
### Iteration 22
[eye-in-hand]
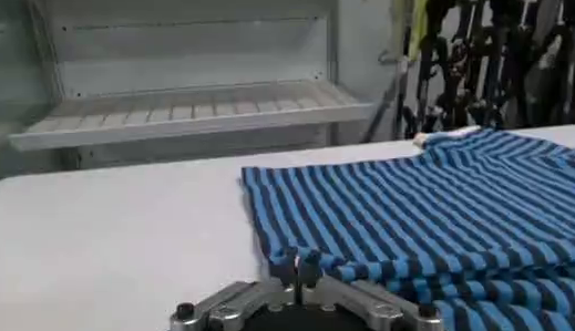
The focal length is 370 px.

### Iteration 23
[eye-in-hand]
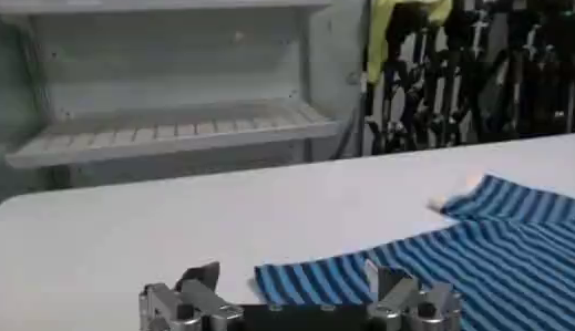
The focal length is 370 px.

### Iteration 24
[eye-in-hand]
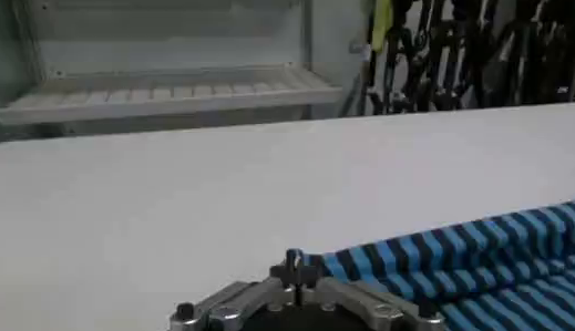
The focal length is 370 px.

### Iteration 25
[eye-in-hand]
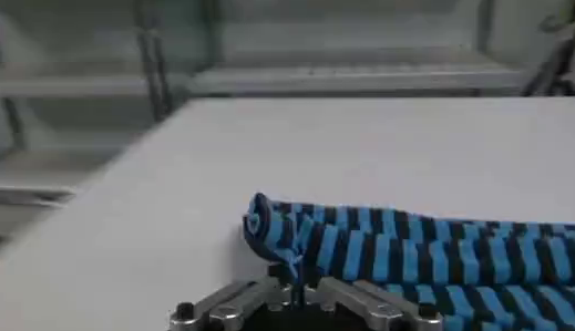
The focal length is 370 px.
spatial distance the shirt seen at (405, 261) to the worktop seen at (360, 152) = 20cm
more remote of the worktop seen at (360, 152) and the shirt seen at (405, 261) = the worktop
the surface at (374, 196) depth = 32cm
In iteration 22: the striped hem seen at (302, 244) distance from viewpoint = 31cm
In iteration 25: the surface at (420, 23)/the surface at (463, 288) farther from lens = the surface at (420, 23)
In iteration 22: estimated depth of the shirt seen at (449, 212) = 35cm
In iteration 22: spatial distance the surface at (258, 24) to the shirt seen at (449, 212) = 103cm
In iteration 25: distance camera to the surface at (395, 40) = 130cm
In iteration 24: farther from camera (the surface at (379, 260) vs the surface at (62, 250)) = the surface at (62, 250)
